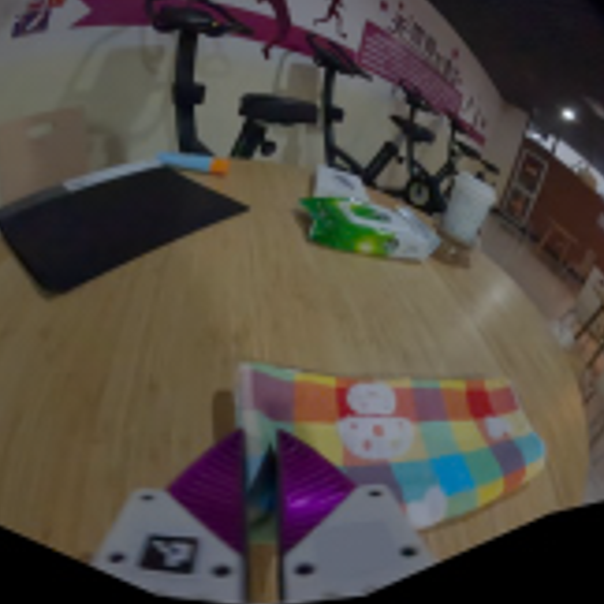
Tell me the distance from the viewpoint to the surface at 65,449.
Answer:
14.7 centimetres
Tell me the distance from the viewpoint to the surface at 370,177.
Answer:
193.7 centimetres
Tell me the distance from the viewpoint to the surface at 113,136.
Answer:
141.7 centimetres
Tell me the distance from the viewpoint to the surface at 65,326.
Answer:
21.8 centimetres
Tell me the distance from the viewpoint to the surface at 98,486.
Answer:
14.0 centimetres
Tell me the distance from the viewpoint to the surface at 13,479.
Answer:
11.3 centimetres
